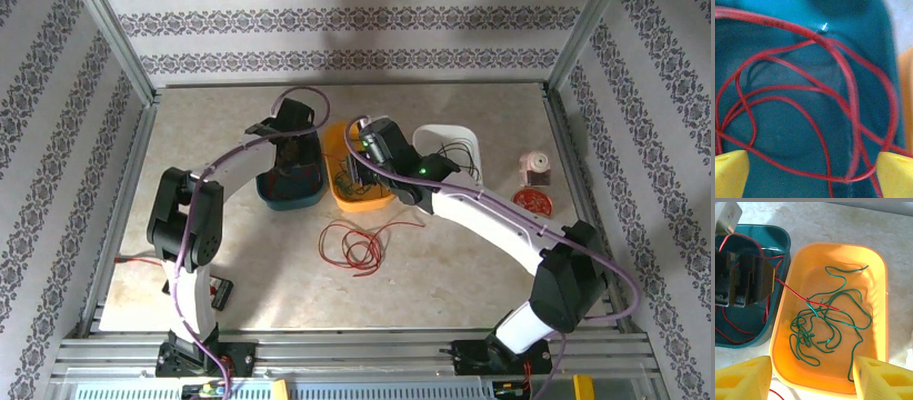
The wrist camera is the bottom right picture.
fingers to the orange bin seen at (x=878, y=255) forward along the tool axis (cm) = 21.6
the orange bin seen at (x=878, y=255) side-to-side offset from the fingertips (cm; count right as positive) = +11.5
